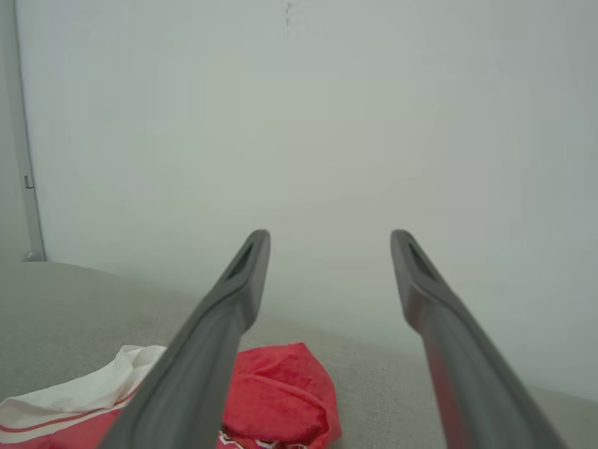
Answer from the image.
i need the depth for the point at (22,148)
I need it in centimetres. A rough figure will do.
87 centimetres
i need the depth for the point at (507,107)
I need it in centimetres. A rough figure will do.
46 centimetres
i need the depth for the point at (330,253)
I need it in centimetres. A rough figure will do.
63 centimetres
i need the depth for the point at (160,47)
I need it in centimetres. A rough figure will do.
67 centimetres
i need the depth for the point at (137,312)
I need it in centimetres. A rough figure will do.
48 centimetres
